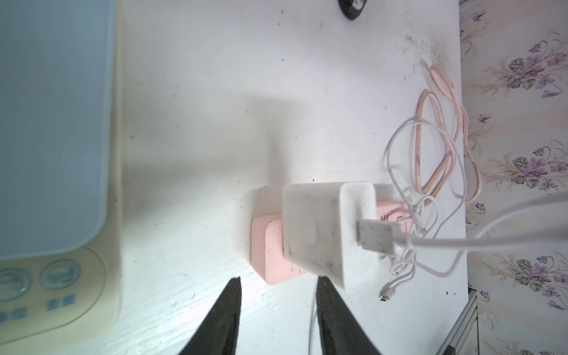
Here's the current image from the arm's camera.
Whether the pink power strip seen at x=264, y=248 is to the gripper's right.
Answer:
No
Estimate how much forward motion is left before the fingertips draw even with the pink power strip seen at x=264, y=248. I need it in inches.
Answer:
1.6 in
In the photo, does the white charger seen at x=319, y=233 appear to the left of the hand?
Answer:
No
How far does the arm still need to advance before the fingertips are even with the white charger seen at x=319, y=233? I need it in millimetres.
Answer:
24 mm
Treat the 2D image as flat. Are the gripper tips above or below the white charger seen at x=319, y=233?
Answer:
Below
